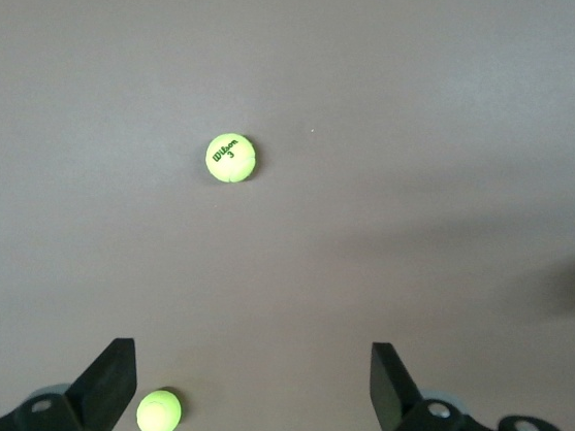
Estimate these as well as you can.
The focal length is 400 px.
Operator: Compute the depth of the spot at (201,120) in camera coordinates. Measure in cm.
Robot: 58.8 centimetres
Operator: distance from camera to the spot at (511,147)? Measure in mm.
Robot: 583 millimetres
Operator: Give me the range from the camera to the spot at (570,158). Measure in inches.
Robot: 23.0 inches
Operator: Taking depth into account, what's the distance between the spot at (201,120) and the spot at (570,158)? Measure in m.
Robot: 0.540 metres
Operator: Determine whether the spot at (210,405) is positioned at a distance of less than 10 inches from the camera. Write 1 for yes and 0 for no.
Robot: 0
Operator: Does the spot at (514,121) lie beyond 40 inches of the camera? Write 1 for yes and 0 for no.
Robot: 0
